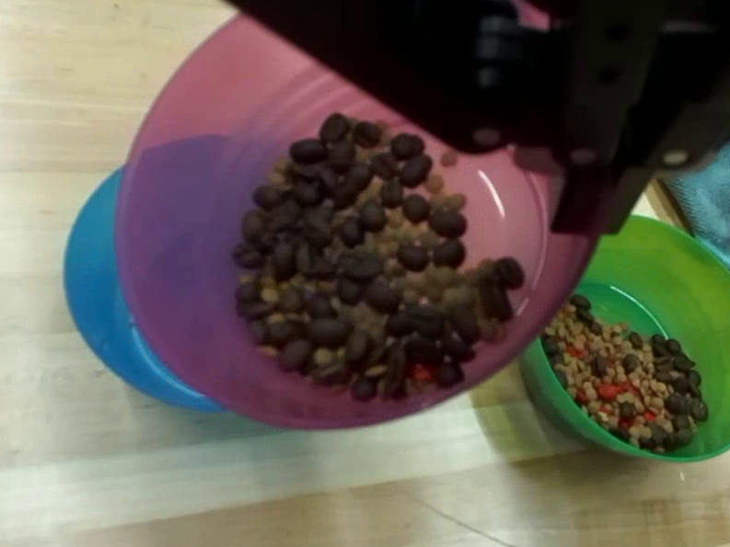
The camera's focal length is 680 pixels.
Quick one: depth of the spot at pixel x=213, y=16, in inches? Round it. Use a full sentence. The spot at pixel x=213, y=16 appears at a camera distance of 16 inches.
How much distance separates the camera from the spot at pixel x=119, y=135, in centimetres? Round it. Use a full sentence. The distance from the camera to the spot at pixel x=119, y=135 is 36 centimetres.
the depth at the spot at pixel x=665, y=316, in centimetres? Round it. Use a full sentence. From where the picture was taken, the spot at pixel x=665, y=316 is about 37 centimetres away.
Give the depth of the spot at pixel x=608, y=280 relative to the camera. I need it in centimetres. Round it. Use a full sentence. Relative to the camera, the spot at pixel x=608, y=280 sits at a depth of 37 centimetres.
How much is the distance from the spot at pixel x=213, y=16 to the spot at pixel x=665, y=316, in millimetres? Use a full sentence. The 3D distance between the spot at pixel x=213, y=16 and the spot at pixel x=665, y=316 comes to 313 millimetres.
